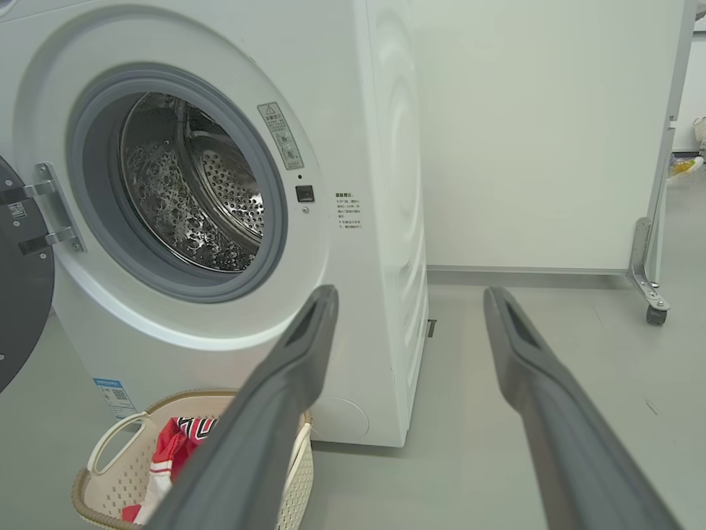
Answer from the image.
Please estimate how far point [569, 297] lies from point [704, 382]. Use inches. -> 14.1 inches
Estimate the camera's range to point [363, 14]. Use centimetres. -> 34.8 centimetres
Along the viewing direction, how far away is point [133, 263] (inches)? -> 22.4 inches
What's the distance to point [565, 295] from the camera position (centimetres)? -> 96.8 centimetres
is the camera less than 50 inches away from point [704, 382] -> yes
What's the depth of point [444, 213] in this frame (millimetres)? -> 998 millimetres
